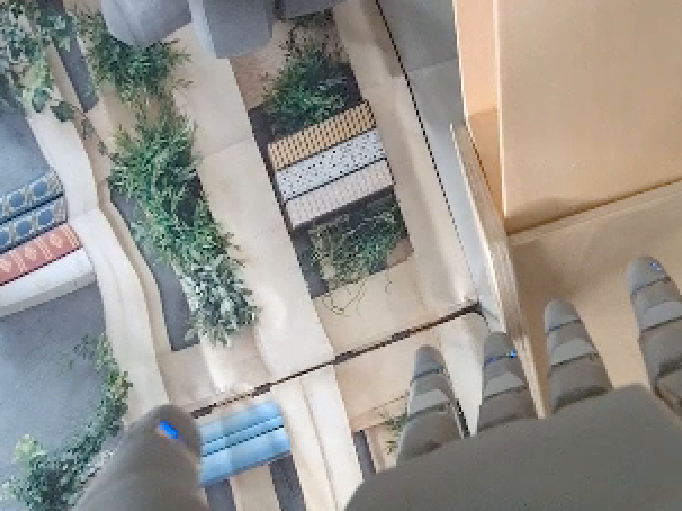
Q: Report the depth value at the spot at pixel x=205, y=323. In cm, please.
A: 64.6
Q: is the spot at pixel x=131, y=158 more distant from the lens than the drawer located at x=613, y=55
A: Yep.
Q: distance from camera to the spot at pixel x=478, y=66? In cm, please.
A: 27.4
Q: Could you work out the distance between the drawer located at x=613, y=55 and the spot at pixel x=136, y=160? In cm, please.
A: 57.6
